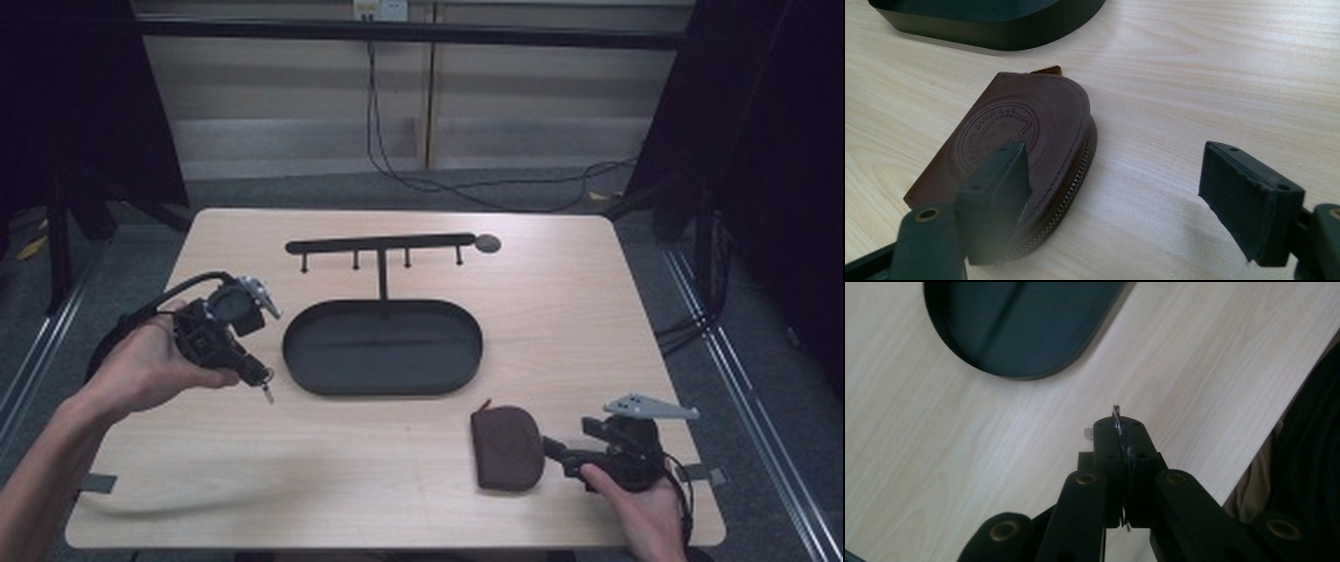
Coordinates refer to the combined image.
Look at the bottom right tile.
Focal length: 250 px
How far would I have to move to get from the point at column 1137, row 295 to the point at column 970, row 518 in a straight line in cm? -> 27.4cm
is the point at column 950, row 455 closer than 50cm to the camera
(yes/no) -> yes
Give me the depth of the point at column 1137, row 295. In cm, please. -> 24.4cm
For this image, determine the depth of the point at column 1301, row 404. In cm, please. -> 28.2cm
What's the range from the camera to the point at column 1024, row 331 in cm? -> 24.4cm
